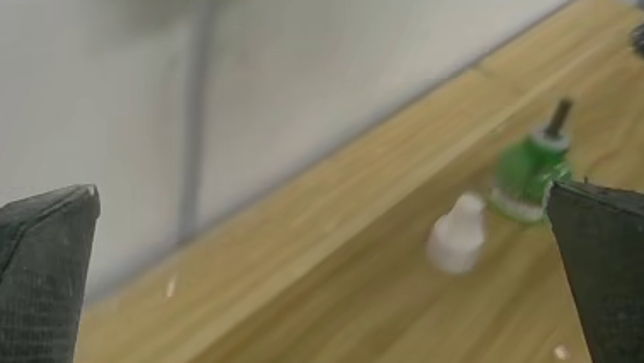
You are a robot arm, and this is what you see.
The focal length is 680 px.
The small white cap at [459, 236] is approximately 2.6 centimeters in width.
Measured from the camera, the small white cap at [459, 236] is 35.8 centimeters away.
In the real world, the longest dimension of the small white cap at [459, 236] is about 4.4 centimeters.
